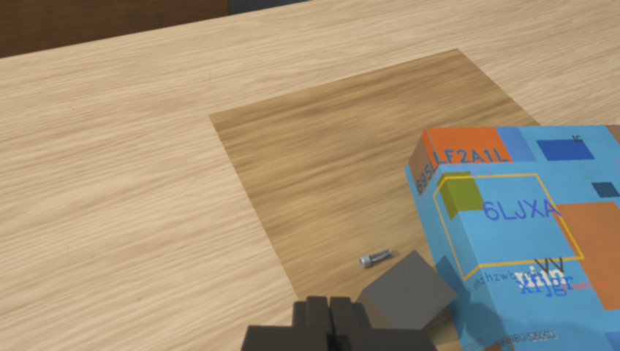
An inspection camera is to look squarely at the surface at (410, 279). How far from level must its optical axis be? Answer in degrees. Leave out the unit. 90
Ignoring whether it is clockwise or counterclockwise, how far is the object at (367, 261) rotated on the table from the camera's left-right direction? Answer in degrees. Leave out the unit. 21
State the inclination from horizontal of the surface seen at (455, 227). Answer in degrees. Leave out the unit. 90
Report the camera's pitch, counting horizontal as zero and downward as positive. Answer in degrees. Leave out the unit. 53
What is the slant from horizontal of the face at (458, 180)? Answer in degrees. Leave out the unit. 0
